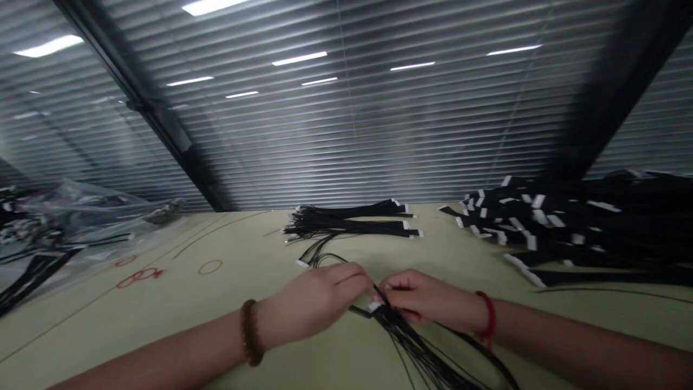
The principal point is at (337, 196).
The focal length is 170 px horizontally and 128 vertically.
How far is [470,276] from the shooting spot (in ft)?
0.88

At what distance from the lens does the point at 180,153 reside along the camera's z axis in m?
0.52

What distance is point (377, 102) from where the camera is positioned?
0.41 m

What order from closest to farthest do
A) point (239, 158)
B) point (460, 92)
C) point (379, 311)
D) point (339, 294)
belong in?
1. point (339, 294)
2. point (379, 311)
3. point (460, 92)
4. point (239, 158)

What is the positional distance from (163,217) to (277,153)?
466 millimetres

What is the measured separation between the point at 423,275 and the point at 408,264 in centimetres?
8.7

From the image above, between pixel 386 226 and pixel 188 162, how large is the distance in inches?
25.55

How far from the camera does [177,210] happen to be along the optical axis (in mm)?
610

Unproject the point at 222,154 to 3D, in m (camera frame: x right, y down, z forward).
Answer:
(-0.363, -0.176, 0.541)

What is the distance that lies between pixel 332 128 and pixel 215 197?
525 millimetres

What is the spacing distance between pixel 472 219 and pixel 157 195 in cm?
102.8

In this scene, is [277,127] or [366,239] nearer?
[366,239]

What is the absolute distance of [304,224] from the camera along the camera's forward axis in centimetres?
46.0

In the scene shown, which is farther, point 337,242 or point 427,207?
point 427,207

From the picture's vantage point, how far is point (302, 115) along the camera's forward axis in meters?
0.44

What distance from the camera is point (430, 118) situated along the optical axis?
41.0 centimetres

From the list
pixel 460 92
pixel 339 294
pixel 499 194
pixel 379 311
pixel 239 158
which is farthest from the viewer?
pixel 239 158

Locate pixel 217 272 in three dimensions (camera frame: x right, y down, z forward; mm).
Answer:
(-237, 198, 339)

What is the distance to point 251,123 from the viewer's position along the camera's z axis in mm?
471

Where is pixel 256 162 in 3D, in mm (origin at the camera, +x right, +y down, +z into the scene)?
(-262, -145, 553)

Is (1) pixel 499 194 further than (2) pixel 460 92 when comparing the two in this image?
Yes

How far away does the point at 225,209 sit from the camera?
0.67 metres

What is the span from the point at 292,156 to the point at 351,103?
0.24 m
